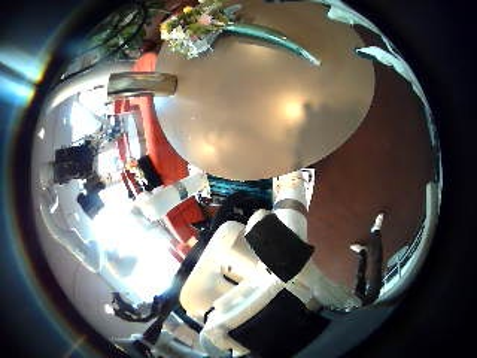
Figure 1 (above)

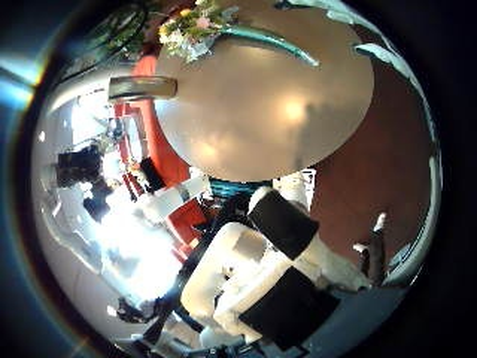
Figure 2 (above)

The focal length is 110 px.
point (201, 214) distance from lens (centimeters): 191.5
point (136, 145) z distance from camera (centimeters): 160.0
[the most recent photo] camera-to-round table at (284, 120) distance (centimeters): 23.9
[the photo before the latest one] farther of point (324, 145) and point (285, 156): point (285, 156)
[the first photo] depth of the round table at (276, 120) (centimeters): 24.7
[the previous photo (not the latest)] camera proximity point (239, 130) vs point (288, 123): point (288, 123)
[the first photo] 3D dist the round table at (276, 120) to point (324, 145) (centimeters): 12.8
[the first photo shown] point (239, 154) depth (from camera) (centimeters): 33.8
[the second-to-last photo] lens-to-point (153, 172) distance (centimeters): 96.8
